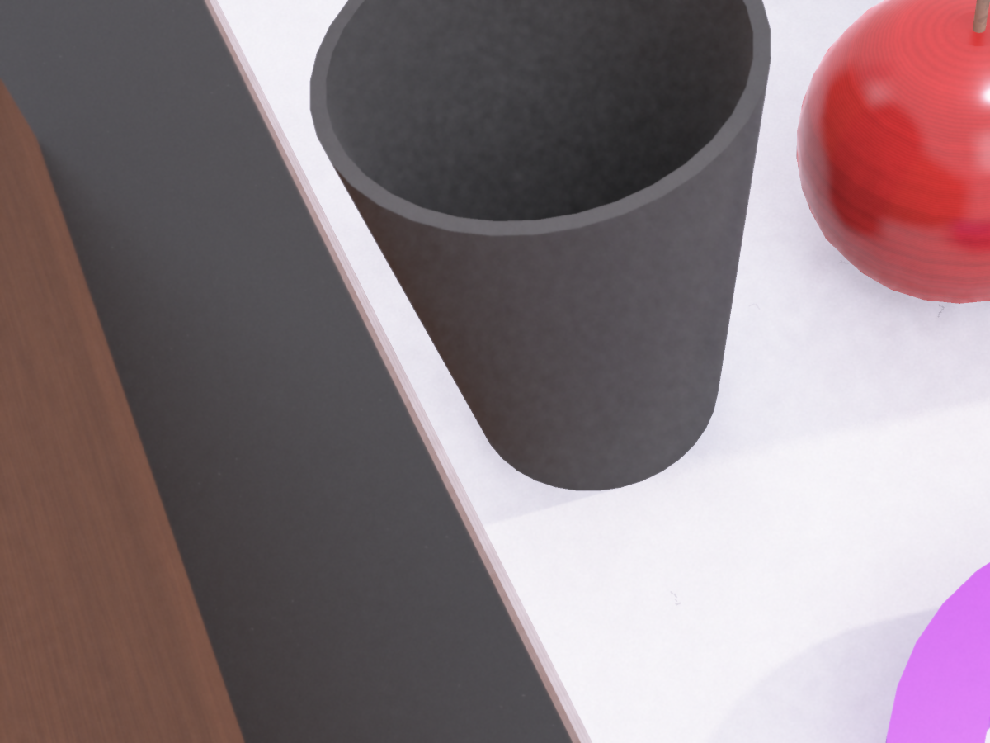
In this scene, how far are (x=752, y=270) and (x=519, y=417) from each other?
8.6 cm

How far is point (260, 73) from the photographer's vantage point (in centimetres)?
41.5

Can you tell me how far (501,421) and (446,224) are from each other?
76mm

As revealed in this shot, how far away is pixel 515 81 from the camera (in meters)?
0.300

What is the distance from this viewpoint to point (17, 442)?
90.6 cm

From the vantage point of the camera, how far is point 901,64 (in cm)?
29.2

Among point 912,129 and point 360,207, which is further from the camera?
point 912,129

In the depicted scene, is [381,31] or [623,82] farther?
[623,82]

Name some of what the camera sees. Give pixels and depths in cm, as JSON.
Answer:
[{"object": "cup", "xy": [546, 134], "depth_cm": 31.1}]

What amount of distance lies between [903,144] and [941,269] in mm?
29

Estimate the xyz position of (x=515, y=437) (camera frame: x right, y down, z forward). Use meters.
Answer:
(0.004, 0.014, 0.304)

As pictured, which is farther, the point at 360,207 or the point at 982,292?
the point at 982,292

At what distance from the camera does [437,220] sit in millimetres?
233

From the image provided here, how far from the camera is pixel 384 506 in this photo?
1.352m

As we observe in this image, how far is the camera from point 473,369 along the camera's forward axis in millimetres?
281

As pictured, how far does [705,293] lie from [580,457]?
54 millimetres

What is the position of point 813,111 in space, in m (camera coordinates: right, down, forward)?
(0.069, -0.056, 0.309)

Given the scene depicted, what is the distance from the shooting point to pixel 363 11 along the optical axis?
268mm
